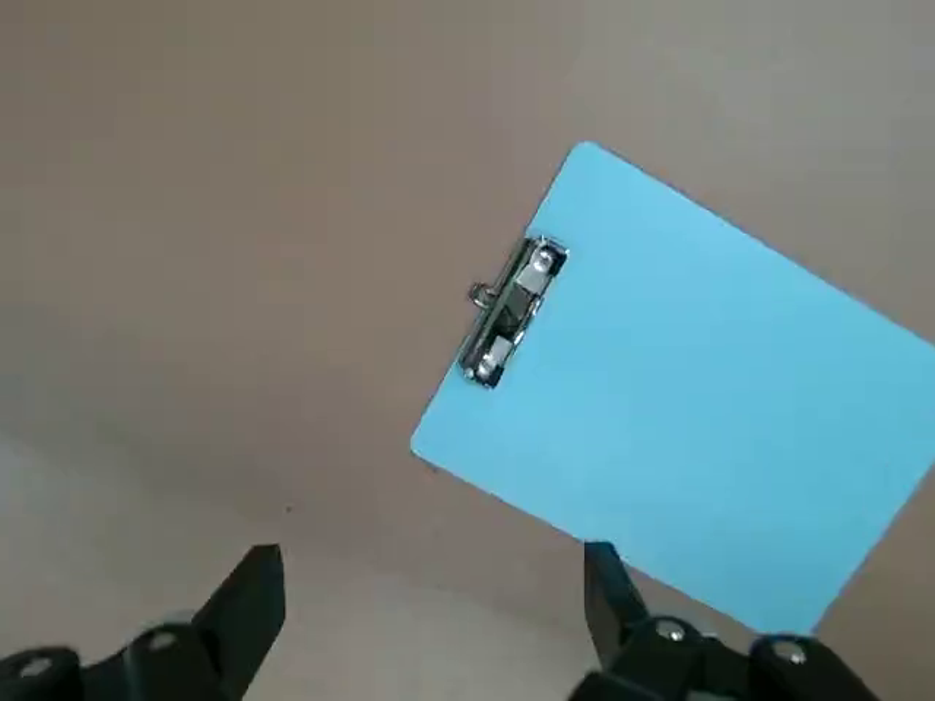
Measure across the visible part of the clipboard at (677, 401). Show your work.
Physical span ≈ 31.7 cm
Opposite edges: (482, 285), (886, 527)
Span in the image = sqrt((886 - 482)^2 + (527 - 285)^2) = 471 px
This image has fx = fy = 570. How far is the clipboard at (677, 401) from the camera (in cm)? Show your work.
Depth = focal length * physical span / span in the image = 570 * 31.7 / 471 = 38.4 cm
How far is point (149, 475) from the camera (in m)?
0.368
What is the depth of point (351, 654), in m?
0.391
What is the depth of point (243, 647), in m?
0.116
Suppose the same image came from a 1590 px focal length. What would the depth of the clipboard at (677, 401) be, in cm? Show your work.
Depth = focal length * physical span / span in the image = 1590 * 31.7 / 471 = 107.0 cm
